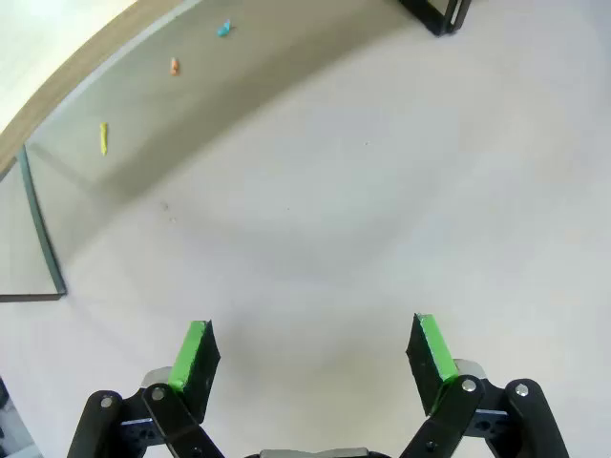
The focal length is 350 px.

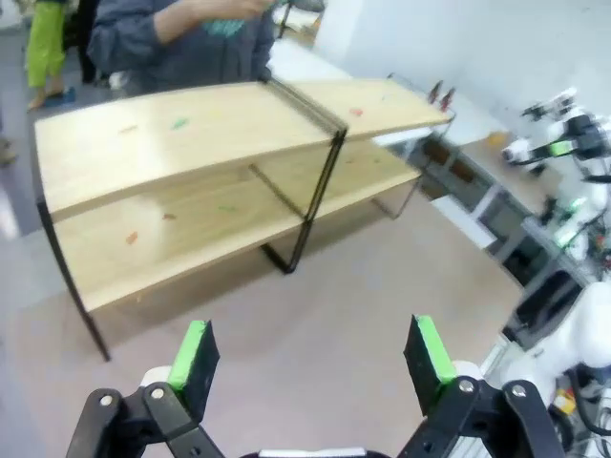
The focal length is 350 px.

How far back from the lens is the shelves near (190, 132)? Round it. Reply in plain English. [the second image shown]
The estimated depth of the shelves near (190, 132) from the camera is 41 centimetres.

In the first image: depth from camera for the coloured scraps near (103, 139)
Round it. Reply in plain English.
The coloured scraps near (103, 139) sits 27 centimetres from the camera.

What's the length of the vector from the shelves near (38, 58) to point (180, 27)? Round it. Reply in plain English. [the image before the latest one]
The distance of the shelves near (38, 58) from point (180, 27) is about 21 centimetres.

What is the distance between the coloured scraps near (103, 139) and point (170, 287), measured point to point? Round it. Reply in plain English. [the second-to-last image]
distance from the coloured scraps near (103, 139) to point (170, 287) is roughly 15 centimetres

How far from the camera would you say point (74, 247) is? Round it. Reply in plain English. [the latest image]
Along the camera's viewing axis, point (74, 247) is 45 centimetres out.

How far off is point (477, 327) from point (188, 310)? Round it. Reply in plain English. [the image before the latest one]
The real-world distance between point (188, 310) and point (477, 327) is approximately 22 centimetres.

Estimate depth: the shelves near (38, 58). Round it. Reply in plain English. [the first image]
The shelves near (38, 58) lies at roughly 10 centimetres from the camera.

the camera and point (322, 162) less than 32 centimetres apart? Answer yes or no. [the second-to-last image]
Yes.

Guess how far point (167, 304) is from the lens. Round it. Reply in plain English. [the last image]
The distance between the lens and point (167, 304) is 61 centimetres.

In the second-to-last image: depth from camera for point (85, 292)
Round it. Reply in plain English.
Seen from the camera, point (85, 292) lies at a depth of 26 centimetres.

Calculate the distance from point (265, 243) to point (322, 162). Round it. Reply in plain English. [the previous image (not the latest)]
As the crow flies, point (265, 243) to point (322, 162) is 7 centimetres.

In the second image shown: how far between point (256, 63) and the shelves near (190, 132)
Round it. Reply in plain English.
The 3D distance between point (256, 63) and the shelves near (190, 132) comes to 67 centimetres.

